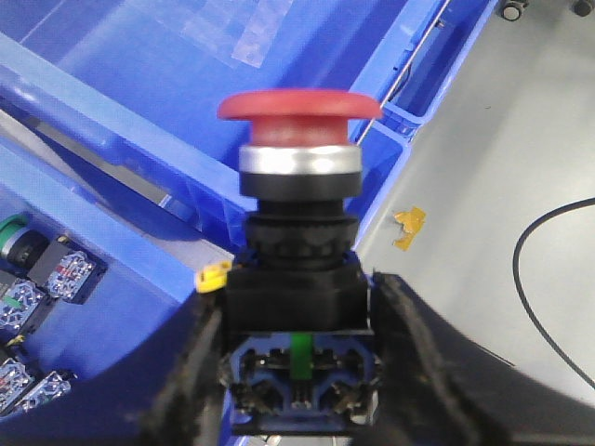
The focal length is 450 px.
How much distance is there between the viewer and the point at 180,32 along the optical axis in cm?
44.9

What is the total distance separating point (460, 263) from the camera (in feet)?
3.722

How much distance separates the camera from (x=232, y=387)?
10.5 cm

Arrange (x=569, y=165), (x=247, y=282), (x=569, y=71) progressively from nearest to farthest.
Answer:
(x=247, y=282), (x=569, y=165), (x=569, y=71)

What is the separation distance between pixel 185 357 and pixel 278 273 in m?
0.031

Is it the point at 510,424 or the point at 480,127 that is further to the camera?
the point at 480,127

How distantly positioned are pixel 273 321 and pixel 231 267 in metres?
0.017

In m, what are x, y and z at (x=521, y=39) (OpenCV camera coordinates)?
(0.717, -0.524, 1.481)

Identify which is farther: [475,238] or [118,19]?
[475,238]

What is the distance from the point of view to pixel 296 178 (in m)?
0.099

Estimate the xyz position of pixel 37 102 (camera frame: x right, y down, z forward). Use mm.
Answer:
(-145, -55, 256)

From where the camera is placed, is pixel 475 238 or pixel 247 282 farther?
pixel 475 238

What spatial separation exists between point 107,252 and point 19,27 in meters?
0.308

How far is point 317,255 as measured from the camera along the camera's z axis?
0.345 ft

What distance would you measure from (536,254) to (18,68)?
1.185 m

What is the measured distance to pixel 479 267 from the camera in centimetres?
112.8

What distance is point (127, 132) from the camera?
235mm

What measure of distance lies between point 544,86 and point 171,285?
1.455 metres

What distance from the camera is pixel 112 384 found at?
69 millimetres

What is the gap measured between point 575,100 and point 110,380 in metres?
1.549

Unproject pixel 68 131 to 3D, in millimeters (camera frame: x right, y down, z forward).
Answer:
(-131, -40, 261)

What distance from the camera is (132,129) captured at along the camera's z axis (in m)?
0.236

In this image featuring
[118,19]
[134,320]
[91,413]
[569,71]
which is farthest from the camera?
[569,71]
